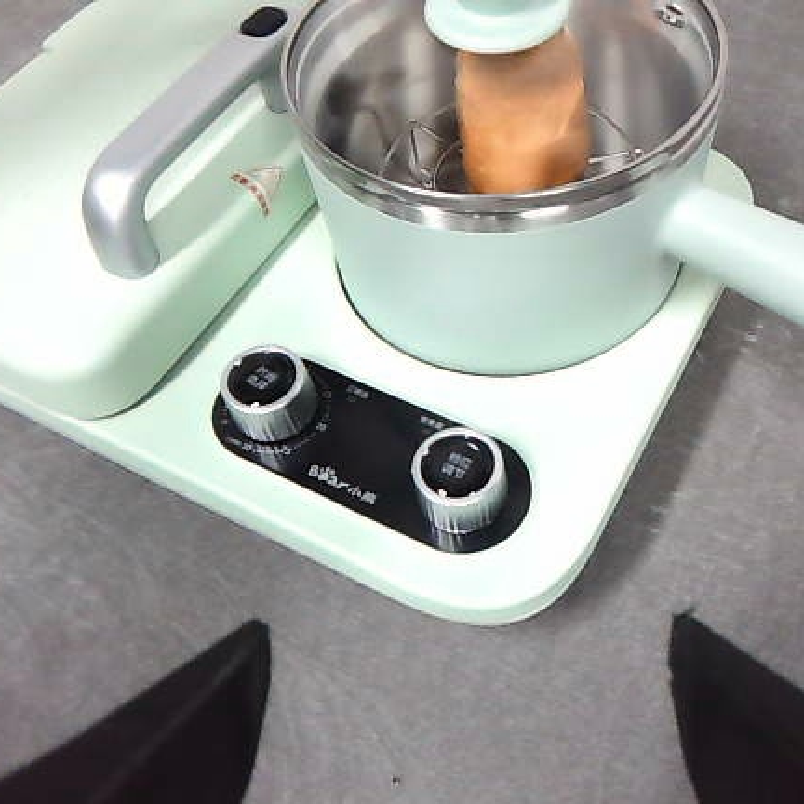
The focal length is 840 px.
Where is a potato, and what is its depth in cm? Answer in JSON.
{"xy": [522, 114], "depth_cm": 29.7}
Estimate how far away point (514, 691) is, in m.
0.327
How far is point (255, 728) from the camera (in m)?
0.118
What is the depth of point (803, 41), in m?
0.527
